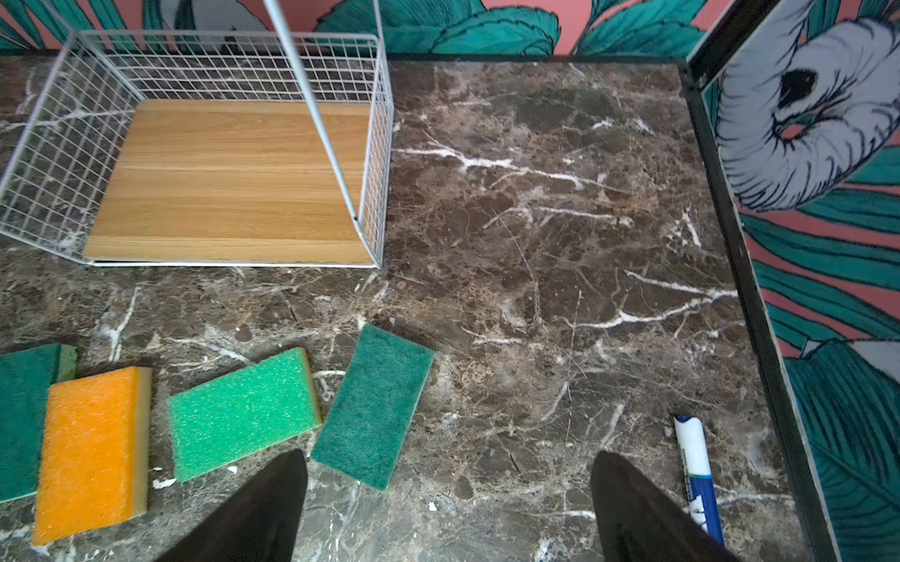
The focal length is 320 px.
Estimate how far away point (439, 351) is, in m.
0.31
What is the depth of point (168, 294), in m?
0.32
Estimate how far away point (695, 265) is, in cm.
33.9
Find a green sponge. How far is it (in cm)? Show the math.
Pixel: (370, 416)
Endpoints: (338, 392), (410, 421)
Size in the image = √((410 - 338)² + (421 - 392)²) = 78 px
Real size ≈ 6.8 cm
Distance from the camera = focal length · real size / size in the image = 320 · 6.8 / 78 = 27.9 cm
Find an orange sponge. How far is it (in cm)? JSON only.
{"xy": [92, 483], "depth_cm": 25.7}
